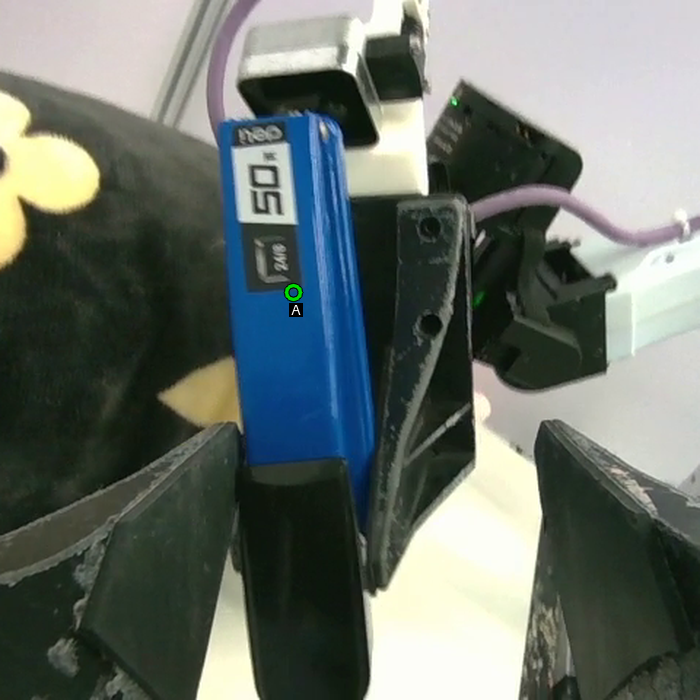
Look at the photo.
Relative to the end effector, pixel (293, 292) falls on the left.
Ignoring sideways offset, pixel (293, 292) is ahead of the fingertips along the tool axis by 0.9 inches.
